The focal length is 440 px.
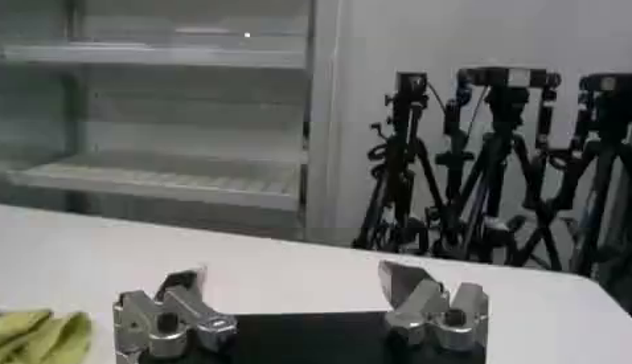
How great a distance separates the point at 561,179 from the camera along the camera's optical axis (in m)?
1.433

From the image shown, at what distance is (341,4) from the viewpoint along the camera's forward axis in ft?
5.019

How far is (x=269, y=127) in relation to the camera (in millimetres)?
1497

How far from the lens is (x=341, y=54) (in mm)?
1557

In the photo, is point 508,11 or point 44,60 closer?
point 44,60

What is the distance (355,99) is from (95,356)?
1332 mm

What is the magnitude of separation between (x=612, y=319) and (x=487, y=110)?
102.1 centimetres

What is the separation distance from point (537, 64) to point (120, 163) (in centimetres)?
144.8

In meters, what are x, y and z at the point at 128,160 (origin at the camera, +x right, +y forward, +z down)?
(-0.634, 1.440, -0.071)

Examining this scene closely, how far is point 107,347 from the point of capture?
385 millimetres

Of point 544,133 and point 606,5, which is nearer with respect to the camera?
point 544,133

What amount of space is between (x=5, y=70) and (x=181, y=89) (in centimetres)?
52.7

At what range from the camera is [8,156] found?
4.158 ft

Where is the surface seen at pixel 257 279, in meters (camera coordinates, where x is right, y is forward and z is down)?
(-0.074, 0.538, 0.121)

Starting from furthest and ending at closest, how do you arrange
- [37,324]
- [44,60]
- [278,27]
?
[278,27], [44,60], [37,324]

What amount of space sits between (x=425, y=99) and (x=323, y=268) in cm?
64.3

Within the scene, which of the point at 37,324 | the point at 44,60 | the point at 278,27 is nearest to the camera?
the point at 37,324

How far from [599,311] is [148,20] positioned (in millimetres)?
1518

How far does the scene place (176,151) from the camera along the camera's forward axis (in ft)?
5.096

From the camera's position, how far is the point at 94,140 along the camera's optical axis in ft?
5.177

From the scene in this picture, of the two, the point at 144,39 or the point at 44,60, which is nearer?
the point at 44,60

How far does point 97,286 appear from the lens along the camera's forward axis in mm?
492

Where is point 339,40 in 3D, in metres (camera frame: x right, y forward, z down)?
(0.078, 1.547, -0.496)
